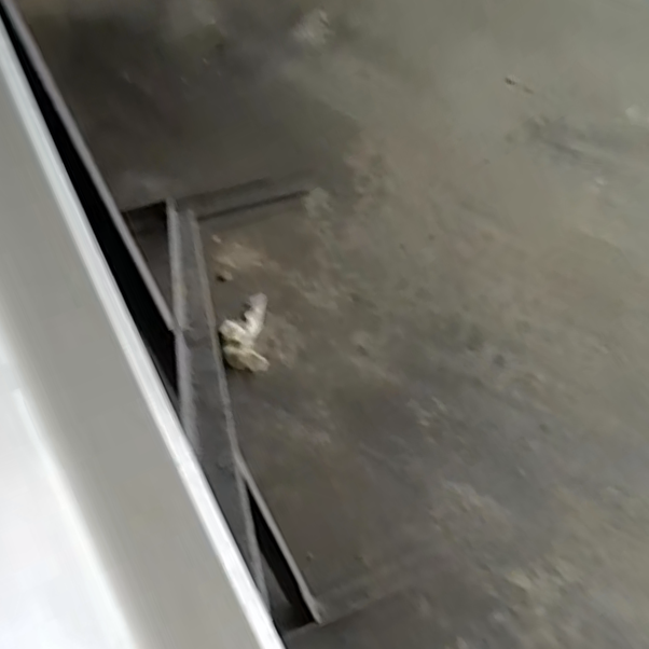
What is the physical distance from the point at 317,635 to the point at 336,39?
128.4cm

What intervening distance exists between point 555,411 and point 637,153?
623 millimetres

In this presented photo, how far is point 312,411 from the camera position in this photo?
4.181 ft

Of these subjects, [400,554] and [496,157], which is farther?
[496,157]

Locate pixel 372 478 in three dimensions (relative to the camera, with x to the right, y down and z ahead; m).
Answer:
(0.093, 0.299, 1.230)

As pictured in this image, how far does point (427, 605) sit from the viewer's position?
1.165 metres

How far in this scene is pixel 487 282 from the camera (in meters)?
1.365

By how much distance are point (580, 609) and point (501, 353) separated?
1.648ft

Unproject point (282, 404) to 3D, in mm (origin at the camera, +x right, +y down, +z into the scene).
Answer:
(-84, 162, 1276)

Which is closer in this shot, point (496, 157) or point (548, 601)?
point (548, 601)

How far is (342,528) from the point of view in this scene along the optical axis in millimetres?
1192

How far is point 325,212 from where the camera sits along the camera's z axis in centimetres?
138.5

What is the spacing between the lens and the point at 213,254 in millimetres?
1369

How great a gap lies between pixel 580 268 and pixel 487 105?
441 mm

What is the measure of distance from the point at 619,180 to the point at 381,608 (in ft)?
3.445

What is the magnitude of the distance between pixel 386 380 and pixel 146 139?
81.5 centimetres

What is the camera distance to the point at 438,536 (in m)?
1.204

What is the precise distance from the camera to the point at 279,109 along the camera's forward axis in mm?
1558

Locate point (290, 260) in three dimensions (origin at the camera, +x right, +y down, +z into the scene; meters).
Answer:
(-0.075, -0.141, 1.393)

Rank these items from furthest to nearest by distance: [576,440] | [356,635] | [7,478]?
[576,440]
[356,635]
[7,478]

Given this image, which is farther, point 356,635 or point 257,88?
point 257,88

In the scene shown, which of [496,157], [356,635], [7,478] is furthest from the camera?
[496,157]

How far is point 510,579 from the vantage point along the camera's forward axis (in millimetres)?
1190
